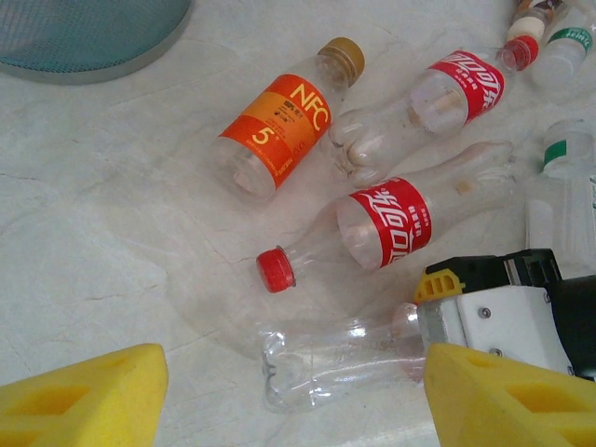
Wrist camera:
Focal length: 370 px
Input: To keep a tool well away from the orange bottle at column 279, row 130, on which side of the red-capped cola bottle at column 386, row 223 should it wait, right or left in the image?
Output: right
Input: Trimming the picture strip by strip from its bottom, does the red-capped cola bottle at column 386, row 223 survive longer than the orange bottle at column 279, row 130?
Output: no
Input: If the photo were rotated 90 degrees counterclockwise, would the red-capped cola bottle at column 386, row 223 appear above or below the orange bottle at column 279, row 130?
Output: above
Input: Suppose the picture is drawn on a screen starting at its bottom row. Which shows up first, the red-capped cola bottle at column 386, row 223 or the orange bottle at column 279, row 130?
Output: the red-capped cola bottle
